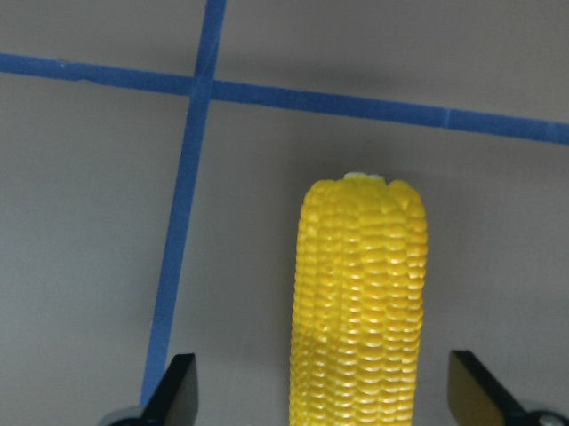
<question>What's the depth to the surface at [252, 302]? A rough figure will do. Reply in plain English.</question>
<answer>19 cm.</answer>
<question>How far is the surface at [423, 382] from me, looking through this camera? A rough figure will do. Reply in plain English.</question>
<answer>About 19 cm from the camera.</answer>
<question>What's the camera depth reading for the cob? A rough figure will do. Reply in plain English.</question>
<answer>The camera is 14 cm from the cob.</answer>
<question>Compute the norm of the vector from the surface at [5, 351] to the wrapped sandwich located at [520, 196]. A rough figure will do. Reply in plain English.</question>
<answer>I can't see the wrapped sandwich here.</answer>
